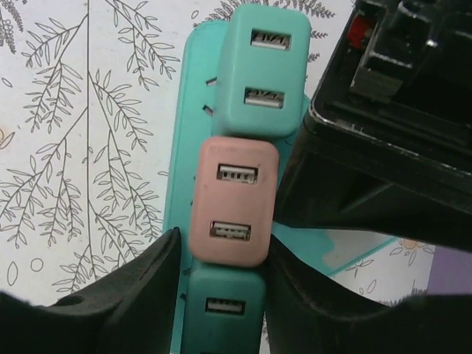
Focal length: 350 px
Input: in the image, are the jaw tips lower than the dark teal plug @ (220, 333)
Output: no
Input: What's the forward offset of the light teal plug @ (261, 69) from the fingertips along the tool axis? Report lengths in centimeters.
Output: about 1.8 centimeters
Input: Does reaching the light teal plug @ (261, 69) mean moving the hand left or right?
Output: right
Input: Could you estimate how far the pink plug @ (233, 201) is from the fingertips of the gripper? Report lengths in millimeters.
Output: about 41 millimeters
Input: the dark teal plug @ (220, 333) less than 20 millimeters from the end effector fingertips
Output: no
